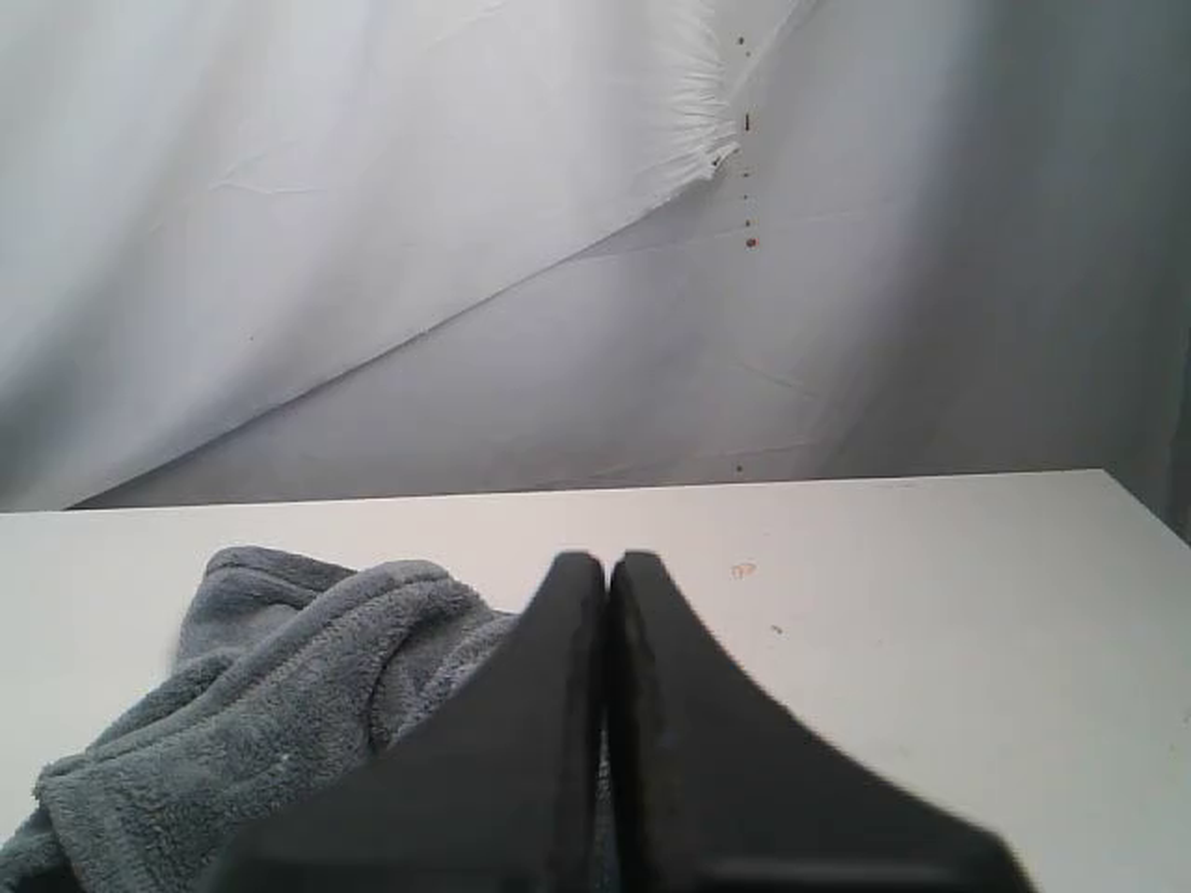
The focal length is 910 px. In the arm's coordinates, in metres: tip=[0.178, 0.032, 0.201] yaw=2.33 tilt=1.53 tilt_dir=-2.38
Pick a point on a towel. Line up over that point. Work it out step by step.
Towel: pixel (278, 709)
Going straight down, the gripper lands: below the image
Gap right in the image: about -0.136 m
Gap up in the image: about 0.194 m
Image right, in the arm's axes = (cos(yaw), sin(yaw)) = (cos(2.33), sin(2.33)) = (-0.688, 0.725)
Image up, in the arm's axes = (-sin(yaw), cos(yaw)) = (-0.725, -0.688)
Move = gap right * image right + gap up * image up = -0.136 * (-0.688, 0.725) + 0.194 * (-0.725, -0.688) = (-0.047, -0.232) m
Goal = tip + move = (0.178, 0.032) + (-0.047, -0.232) = (0.131, -0.200) m
Distance to move = sqrt((-0.047)^2 + (-0.232)^2) = 0.237 m
Already lined up (within 0.02 m)? 0.237 >= 0.02, so no
